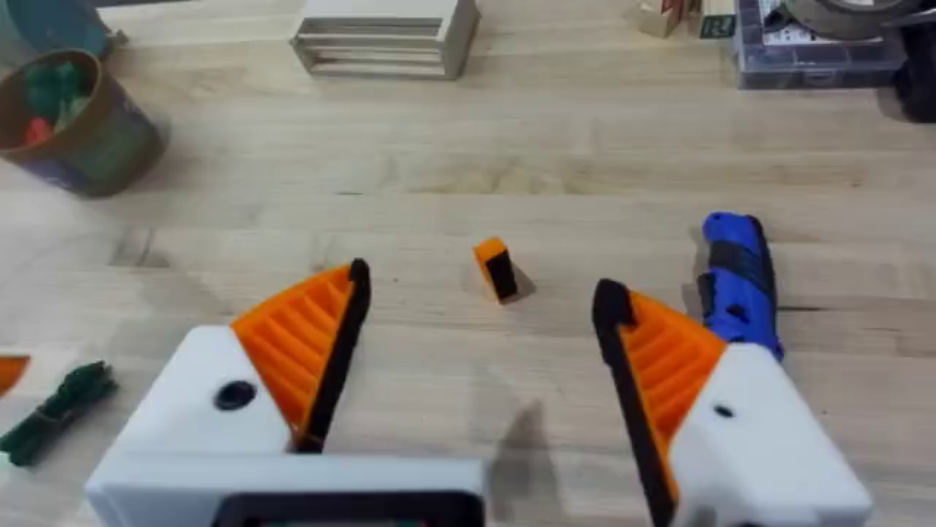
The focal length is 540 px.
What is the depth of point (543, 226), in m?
0.485
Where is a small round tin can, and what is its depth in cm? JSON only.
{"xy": [76, 125], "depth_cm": 52.0}
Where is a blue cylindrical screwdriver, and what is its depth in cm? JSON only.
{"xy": [737, 283], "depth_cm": 39.3}
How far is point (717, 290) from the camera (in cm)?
39.8
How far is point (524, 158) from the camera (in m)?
0.522
